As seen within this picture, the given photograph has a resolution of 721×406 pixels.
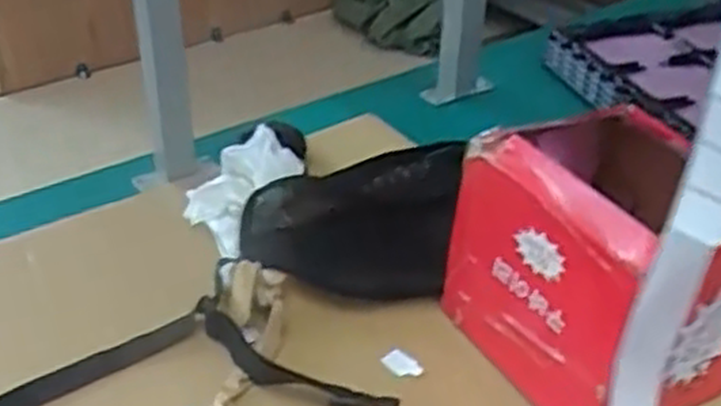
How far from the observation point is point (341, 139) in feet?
2.752

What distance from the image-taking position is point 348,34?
2.616 metres

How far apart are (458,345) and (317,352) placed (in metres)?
0.098

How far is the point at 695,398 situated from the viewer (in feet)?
1.879

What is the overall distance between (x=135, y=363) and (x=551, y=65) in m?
0.543

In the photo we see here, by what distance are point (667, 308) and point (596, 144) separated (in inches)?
8.99

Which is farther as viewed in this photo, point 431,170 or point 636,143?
point 431,170

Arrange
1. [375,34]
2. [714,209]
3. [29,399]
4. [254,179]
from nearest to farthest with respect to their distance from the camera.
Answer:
[714,209]
[29,399]
[254,179]
[375,34]

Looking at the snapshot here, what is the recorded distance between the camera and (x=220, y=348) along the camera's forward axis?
59.9 centimetres

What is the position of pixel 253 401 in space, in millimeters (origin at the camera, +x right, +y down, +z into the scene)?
(-69, 128, 560)

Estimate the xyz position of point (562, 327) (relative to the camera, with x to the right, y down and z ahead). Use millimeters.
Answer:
(119, 74, 531)

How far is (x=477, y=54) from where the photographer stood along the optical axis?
908mm

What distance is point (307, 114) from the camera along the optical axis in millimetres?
878

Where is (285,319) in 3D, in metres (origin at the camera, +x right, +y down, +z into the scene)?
(-0.053, 0.083, 0.620)

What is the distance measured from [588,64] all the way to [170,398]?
0.546m

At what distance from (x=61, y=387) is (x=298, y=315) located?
0.172 m

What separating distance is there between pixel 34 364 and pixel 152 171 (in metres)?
0.260

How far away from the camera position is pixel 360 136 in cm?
83.6

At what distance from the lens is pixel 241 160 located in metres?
0.713

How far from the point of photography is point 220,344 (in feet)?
1.974

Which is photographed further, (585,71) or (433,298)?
(585,71)

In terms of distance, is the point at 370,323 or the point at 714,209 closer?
the point at 714,209

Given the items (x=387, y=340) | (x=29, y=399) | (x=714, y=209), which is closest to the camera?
(x=714, y=209)
